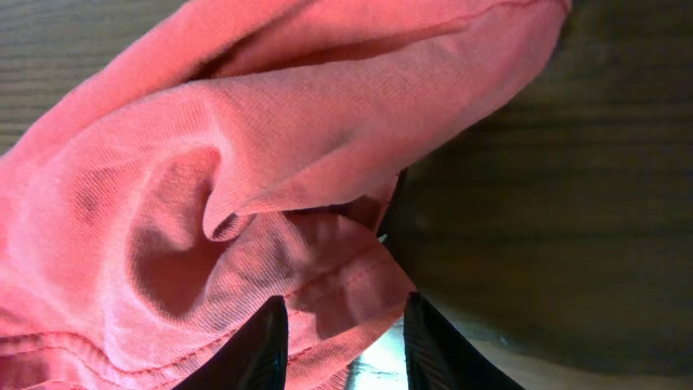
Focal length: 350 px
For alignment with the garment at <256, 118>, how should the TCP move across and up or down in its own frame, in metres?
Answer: 0.020 m left and 0.053 m up
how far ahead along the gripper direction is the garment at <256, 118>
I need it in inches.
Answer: Approximately 0.4 in
